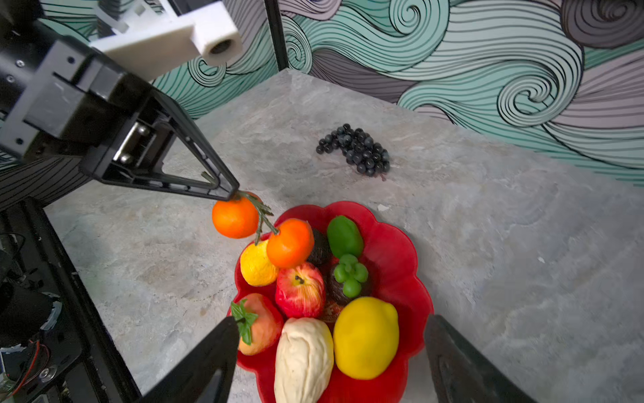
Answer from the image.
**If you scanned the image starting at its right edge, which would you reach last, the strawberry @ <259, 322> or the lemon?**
The strawberry

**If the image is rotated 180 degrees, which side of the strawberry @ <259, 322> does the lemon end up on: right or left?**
Left

